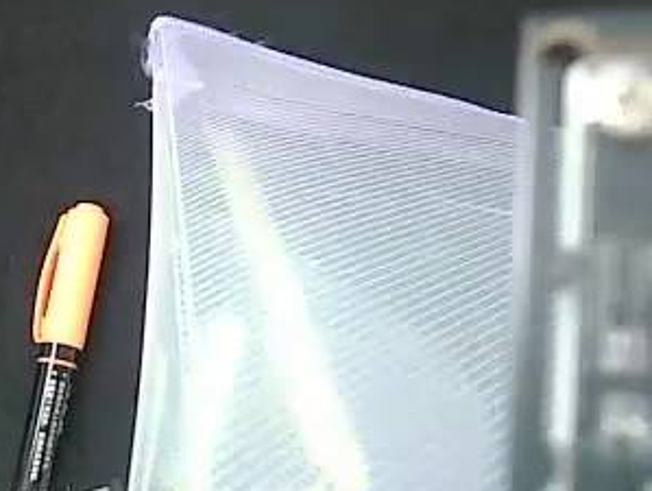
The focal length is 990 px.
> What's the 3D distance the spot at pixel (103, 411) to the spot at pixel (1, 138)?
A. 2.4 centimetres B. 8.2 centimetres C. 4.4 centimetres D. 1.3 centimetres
B. 8.2 centimetres
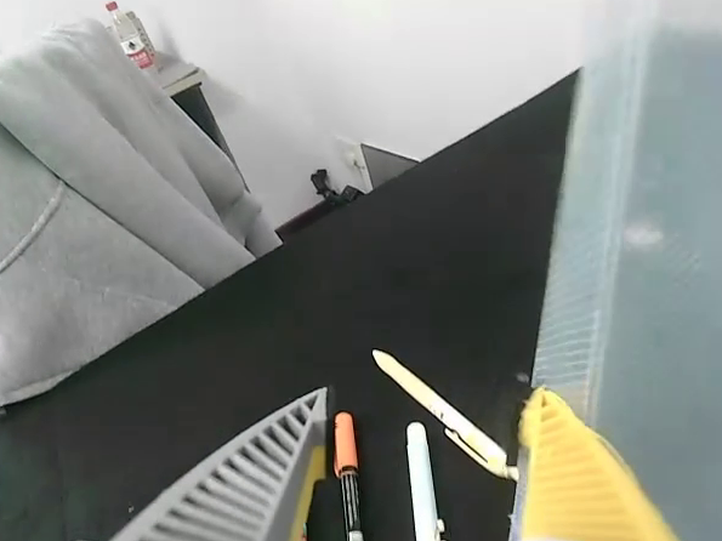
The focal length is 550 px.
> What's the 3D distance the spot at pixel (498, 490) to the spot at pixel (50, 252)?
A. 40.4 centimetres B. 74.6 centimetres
A. 40.4 centimetres
